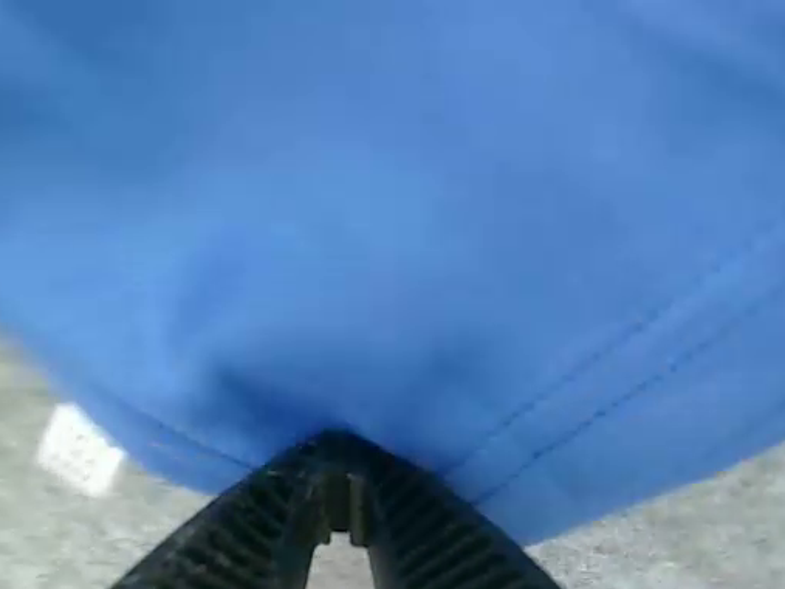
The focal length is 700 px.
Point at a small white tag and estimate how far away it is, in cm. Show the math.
Location: (76, 453)
Opposite edges: (47, 429), (116, 473)
Span in the image = √((116 − 47)² + (473 − 429)²) = 82 px
True span ≈ 1.8 cm
Depth = focal length × true span ÷ span in the image = 700 × 1.8 ÷ 82 = 15.4 cm
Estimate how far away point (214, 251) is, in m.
0.123
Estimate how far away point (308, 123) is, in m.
0.111
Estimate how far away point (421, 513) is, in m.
0.109
